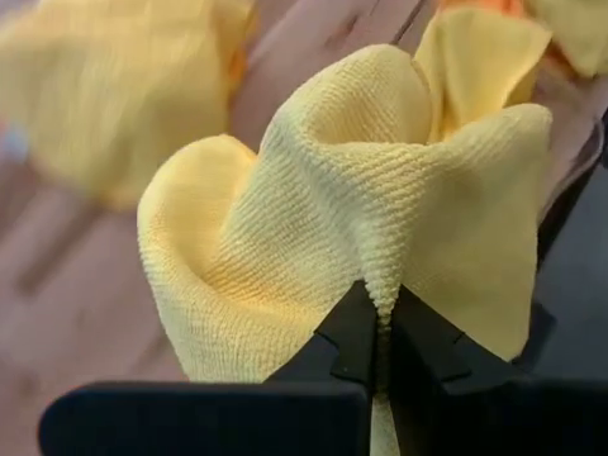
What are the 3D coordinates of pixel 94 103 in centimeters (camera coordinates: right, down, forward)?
(-14.2, -8.5, 29.3)

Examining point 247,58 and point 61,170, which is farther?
point 247,58

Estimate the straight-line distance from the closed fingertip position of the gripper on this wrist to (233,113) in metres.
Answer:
0.291

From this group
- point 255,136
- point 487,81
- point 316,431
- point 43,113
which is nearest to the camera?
point 316,431

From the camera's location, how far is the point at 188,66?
0.963ft

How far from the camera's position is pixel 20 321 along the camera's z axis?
1.062 feet

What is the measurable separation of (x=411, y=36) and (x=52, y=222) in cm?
35.3

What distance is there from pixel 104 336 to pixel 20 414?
0.249ft

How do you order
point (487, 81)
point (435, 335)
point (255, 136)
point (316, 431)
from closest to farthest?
point (316, 431) < point (435, 335) < point (487, 81) < point (255, 136)

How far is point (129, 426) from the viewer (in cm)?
3.6

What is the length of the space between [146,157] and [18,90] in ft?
0.299

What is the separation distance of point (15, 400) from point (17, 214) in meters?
0.138

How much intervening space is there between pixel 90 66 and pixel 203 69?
0.072 m

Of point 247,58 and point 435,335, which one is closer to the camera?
point 435,335

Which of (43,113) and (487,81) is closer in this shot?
(487,81)

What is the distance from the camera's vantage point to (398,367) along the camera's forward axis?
8.0 centimetres

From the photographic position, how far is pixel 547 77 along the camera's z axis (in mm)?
399

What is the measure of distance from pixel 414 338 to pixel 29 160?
1.188 feet

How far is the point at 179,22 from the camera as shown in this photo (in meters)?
0.297

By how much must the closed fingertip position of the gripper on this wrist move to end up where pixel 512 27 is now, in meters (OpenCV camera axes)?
(0.121, -0.156, 0.157)

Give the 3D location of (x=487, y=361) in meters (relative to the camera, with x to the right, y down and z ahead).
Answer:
(0.029, 0.021, 0.062)

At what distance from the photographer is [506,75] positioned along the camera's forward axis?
265 mm

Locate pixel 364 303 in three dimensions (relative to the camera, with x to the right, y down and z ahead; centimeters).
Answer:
(1.3, 1.6, 8.8)

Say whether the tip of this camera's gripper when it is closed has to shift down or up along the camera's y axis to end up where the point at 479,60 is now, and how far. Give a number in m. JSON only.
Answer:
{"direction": "up", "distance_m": 0.135}

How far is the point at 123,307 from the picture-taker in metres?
0.332

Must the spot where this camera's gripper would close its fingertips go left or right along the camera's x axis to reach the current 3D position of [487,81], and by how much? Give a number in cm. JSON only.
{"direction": "right", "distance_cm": 10.4}

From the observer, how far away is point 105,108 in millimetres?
292
